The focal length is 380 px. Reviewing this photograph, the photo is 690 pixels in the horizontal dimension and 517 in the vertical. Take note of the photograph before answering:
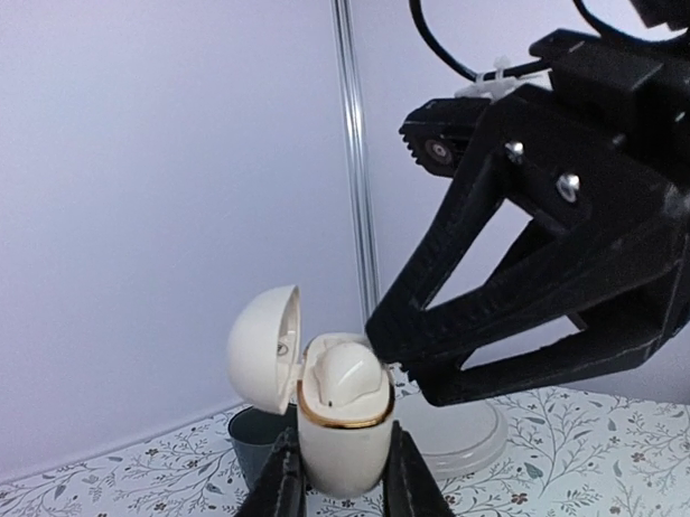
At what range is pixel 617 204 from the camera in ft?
0.207

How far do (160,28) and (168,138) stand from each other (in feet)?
0.636

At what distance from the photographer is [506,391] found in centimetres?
10.4

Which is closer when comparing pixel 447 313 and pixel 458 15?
pixel 447 313

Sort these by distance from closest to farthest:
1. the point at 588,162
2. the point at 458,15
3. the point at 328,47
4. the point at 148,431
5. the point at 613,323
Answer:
the point at 588,162, the point at 613,323, the point at 148,431, the point at 458,15, the point at 328,47

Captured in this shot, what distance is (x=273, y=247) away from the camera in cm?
67.9

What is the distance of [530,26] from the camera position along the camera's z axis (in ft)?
1.636

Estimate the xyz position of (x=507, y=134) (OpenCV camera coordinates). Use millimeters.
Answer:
(44, -34, 94)

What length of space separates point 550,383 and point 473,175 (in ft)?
0.218

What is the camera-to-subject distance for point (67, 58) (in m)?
0.402

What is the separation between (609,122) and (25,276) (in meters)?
0.589

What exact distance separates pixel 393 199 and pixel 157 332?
1.686ft

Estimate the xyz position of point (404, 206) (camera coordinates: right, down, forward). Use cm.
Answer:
(12.0, -10.4, 75.6)

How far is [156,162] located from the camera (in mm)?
520

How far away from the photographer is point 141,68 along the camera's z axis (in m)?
0.486

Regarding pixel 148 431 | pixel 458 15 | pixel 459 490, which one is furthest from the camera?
pixel 458 15

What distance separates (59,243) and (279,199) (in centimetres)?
38.6

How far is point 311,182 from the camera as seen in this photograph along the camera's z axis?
0.736 meters

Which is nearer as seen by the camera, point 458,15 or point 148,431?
point 148,431

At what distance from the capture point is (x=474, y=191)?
0.319ft

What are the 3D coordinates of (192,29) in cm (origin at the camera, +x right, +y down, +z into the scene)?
(-26.1, -39.0, 53.6)

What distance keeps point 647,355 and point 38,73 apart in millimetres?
667

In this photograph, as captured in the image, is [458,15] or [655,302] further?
[458,15]
